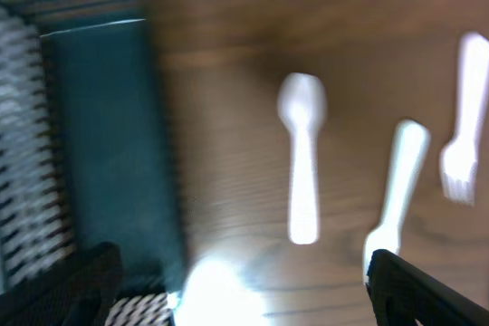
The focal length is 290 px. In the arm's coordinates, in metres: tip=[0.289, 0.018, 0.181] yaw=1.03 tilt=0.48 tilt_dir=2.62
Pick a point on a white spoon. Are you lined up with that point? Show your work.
White spoon: at (302, 154)
Spot straight below the gripper: (245, 207)
Gap right in the picture ≈ 0.055 m
Gap up in the picture ≈ 0.053 m
Picture right, in the arm's axes = (cos(yaw), sin(yaw)) = (cos(1.03), sin(1.03)) = (0.515, 0.857)
Picture up, in the arm's axes = (-sin(yaw), cos(yaw)) = (-0.857, 0.515)
Move = gap right × picture right + gap up × picture up = 0.055 × (0.515, 0.857) + 0.053 × (-0.857, 0.515) = (-0.017, 0.074) m
Goal = tip + move = (0.289, 0.018) + (-0.017, 0.074) = (0.272, 0.092) m
Length of the move = √((-0.017)² + 0.074²) = 0.076 m
Lined up (within 0.02 m)? 0.076 ≥ 0.02, so no
